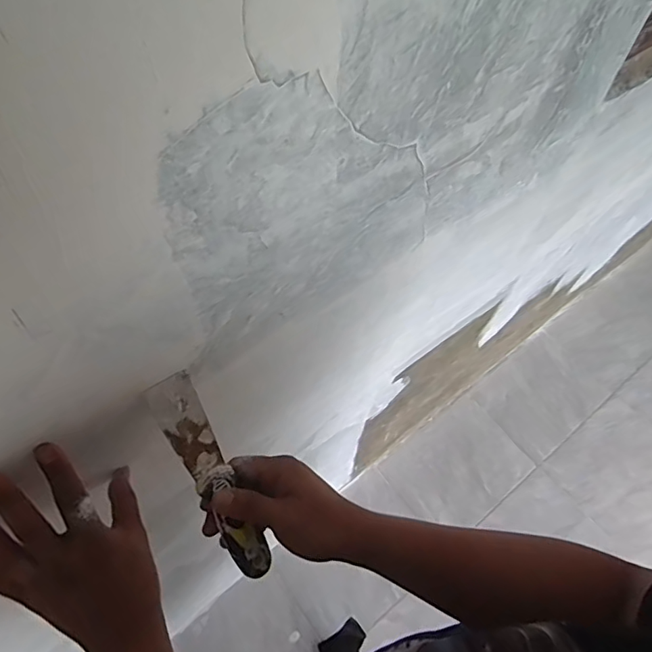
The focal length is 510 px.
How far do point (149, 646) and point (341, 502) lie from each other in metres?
0.178

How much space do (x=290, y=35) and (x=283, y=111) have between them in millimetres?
39

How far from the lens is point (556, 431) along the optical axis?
5.046ft

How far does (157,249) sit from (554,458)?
4.946 ft

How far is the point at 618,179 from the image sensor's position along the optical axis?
831 millimetres

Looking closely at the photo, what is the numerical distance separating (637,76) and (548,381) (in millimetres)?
1195

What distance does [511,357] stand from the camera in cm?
163.4

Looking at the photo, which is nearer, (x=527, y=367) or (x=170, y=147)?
(x=170, y=147)

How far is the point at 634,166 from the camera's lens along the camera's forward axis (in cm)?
82.2

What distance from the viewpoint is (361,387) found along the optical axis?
2.649ft

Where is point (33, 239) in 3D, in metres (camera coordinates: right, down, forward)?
(-0.130, -0.038, 0.226)

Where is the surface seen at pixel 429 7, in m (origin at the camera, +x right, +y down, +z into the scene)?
(0.057, -0.175, 0.280)

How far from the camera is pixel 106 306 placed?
0.935ft

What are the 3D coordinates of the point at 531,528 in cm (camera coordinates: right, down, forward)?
(56.2, 55.5, 139.6)

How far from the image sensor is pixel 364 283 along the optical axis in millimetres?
501

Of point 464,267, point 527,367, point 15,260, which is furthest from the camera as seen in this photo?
point 527,367

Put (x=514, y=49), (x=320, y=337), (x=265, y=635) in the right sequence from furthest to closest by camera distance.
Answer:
(x=265, y=635)
(x=320, y=337)
(x=514, y=49)

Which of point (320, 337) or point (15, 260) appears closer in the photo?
point (15, 260)

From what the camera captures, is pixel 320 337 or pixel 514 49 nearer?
pixel 514 49

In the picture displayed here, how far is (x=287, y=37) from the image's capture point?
233mm

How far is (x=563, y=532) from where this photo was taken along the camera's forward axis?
54.44 inches

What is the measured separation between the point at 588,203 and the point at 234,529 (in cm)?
75.7

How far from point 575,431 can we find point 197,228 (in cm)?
153.6
